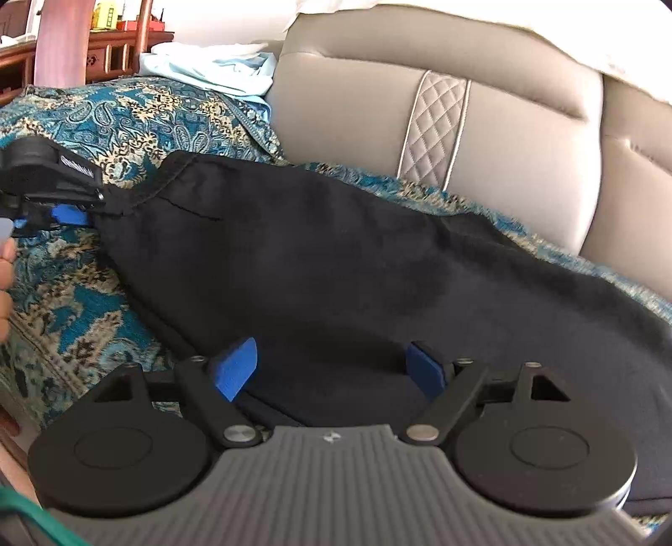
distance camera to point (209, 74) (inches):
19
point (284, 152) to point (292, 126) dist (inches):
2
estimated depth of point (299, 275) (inches):
8
depth order point (292, 126) vs point (472, 389) - farther:
point (292, 126)
measured depth of point (284, 152) (inches):
23
